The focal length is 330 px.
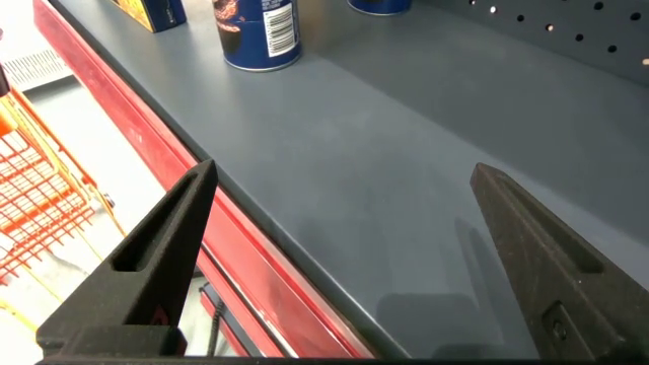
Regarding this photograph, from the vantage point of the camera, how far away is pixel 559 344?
0.076m

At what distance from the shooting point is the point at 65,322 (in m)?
0.063

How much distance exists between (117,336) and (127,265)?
0.90 inches

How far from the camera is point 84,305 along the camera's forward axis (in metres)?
0.065

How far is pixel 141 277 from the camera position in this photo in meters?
0.072

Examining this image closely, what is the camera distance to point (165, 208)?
0.303 feet

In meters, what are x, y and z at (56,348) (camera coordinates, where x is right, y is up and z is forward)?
(-0.049, -0.031, 0.060)

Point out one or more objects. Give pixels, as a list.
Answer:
- grey board (407, 152)
- blue can (258, 29)

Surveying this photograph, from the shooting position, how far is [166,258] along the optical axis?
0.262 feet

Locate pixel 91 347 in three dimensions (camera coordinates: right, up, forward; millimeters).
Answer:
(-40, -29, 57)

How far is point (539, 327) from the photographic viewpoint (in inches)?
3.27

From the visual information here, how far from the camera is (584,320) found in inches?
2.69
